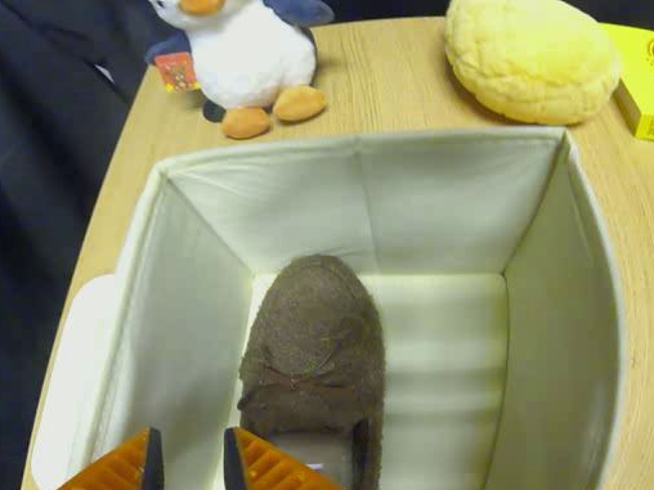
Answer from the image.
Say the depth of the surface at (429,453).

The camera is 23.5 centimetres from the surface at (429,453).

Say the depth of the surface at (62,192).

The camera is 66.3 centimetres from the surface at (62,192).

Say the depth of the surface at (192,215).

The camera is 20.6 centimetres from the surface at (192,215).

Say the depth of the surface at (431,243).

The camera is 24.5 centimetres from the surface at (431,243).

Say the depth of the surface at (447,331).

The camera is 27.0 centimetres from the surface at (447,331).

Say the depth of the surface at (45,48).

The camera is 53.7 centimetres from the surface at (45,48).

